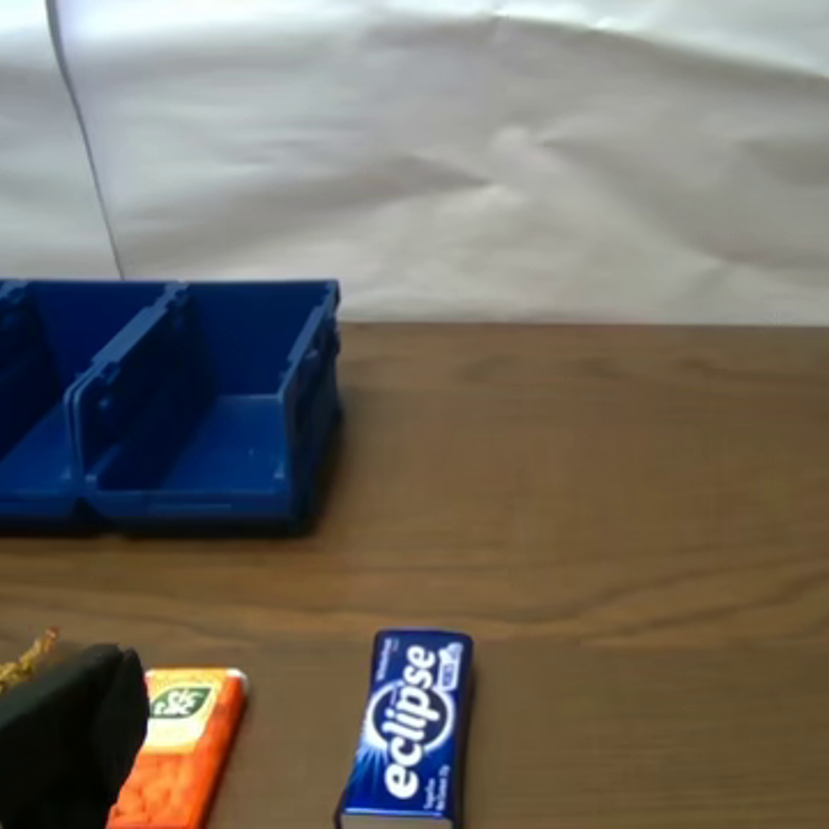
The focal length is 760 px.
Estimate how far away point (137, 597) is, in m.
0.34
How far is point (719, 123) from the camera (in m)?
0.52
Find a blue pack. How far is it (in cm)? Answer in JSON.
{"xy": [401, 793], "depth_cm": 23.6}
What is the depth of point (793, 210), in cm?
55.7
